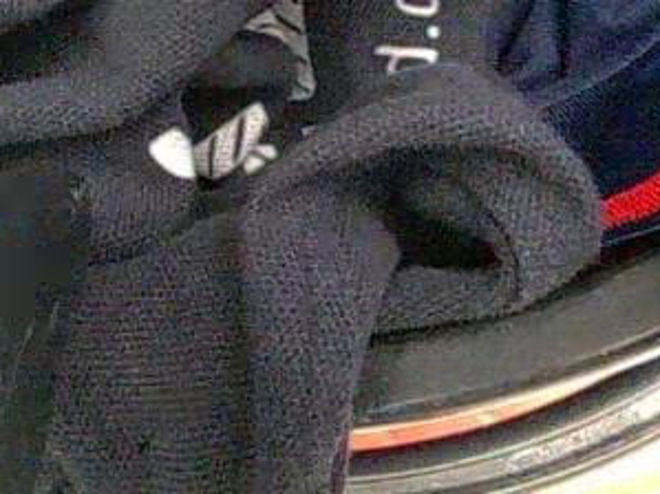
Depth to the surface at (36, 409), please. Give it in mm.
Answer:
Roughly 80 mm
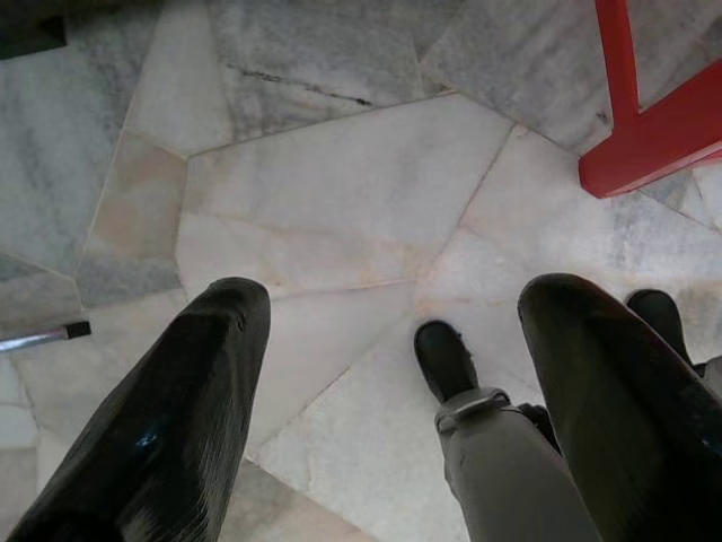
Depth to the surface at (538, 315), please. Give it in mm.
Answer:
Roughly 95 mm
